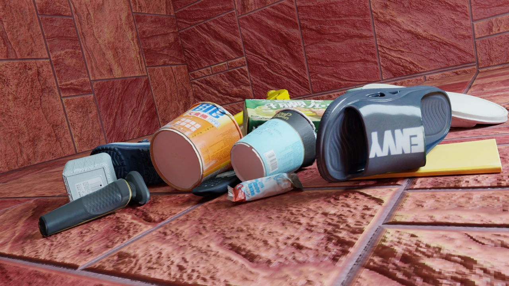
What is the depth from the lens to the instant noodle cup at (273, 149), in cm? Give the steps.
Edges: (230, 150), (315, 150)
Physical size across the line of sight ~ 13.8 cm
Apparent size = 315 - 230 = 85 px
Focal length ~ 360 px
Distance = focal length * physical size / apparent size = 360 * 13.8 / 85 = 58.4 cm
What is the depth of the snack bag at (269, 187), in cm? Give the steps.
Edges: (227, 196), (299, 180)
Physical size across the line of sight ~ 10.3 cm
Apparent size = sqrt((299 - 227)**2 + (196 - 180)**2) = 74 px
Distance = focal length * physical size / apparent size = 360 * 10.3 / 74 = 50.1 cm
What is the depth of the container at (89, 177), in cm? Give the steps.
Edges: (63, 183), (113, 167)
Physical size across the line of sight ~ 10.0 cm
Apparent size = sqrt((113 - 63)**2 + (183 - 167)**2) = 52 px
Distance = focal length * physical size / apparent size = 360 * 10.0 / 52 = 69.2 cm
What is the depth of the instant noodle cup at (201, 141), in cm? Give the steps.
Edges: (157, 173), (235, 119)
Physical size across the line of sight ~ 17.3 cm
Apparent size = sqrt((235 - 157)**2 + (173 - 119)**2) = 95 px
Distance = focal length * physical size / apparent size = 360 * 17.3 / 95 = 65.6 cm
